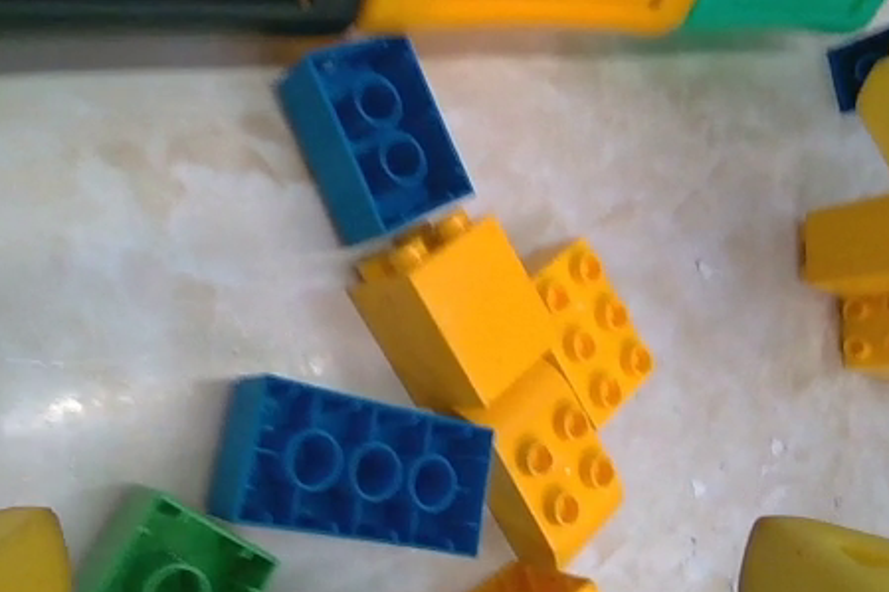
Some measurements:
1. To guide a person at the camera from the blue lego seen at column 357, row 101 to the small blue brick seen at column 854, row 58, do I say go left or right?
right
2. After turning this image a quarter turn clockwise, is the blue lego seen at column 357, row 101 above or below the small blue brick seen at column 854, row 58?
above
